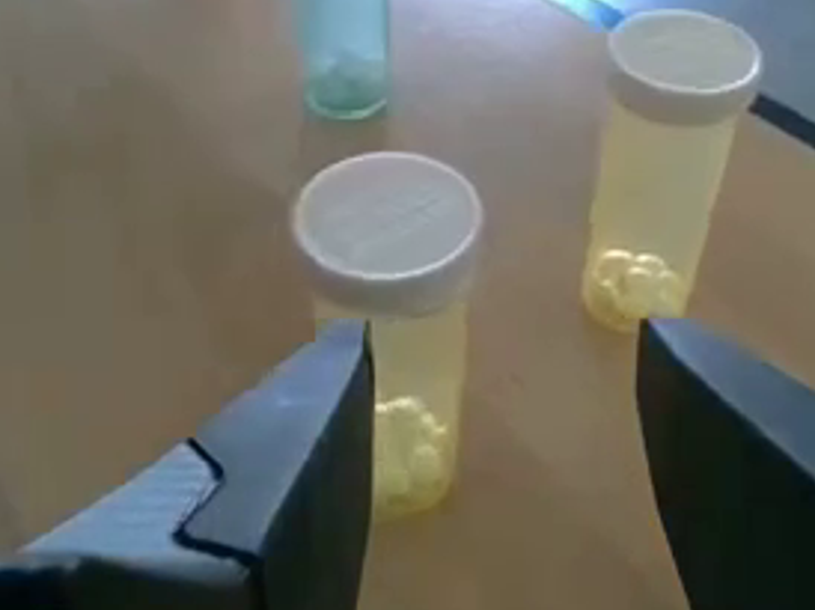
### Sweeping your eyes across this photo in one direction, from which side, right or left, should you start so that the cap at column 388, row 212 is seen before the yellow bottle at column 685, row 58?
left

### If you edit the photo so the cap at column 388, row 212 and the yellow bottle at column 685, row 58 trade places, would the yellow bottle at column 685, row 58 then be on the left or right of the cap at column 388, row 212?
left

